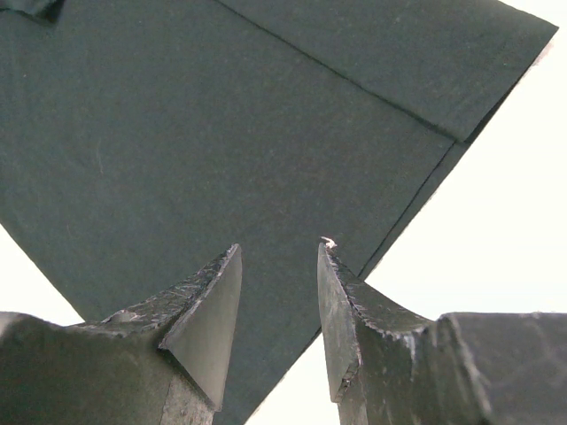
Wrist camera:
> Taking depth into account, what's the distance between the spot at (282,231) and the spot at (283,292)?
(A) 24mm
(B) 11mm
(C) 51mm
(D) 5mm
C
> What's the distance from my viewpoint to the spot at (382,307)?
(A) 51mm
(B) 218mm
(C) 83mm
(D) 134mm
C
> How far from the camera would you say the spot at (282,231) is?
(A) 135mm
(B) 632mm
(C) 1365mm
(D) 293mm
D
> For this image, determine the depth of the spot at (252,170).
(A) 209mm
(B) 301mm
B
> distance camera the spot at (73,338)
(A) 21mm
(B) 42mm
B
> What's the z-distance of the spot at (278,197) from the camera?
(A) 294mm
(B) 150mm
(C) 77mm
A
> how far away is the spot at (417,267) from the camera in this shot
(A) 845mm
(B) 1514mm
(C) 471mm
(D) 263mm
D
